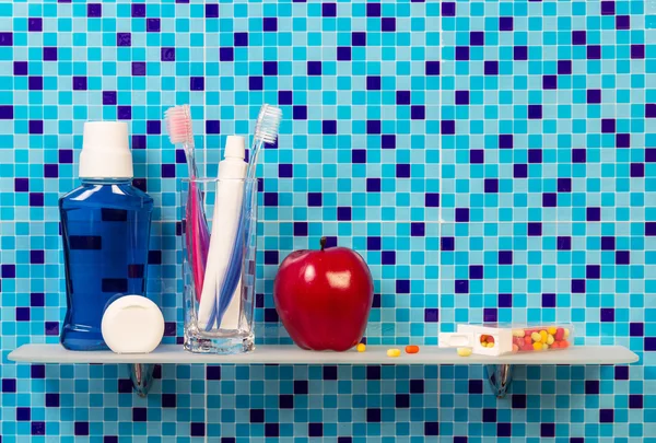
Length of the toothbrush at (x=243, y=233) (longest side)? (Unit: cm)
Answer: 18.5 centimetres.
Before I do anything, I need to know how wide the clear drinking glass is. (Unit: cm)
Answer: 5.7 centimetres.
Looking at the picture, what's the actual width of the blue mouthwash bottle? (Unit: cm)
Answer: 7.1 centimetres.
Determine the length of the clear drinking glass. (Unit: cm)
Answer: 14.1 centimetres.
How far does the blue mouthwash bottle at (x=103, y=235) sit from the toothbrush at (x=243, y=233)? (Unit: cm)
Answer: 11.9 centimetres.
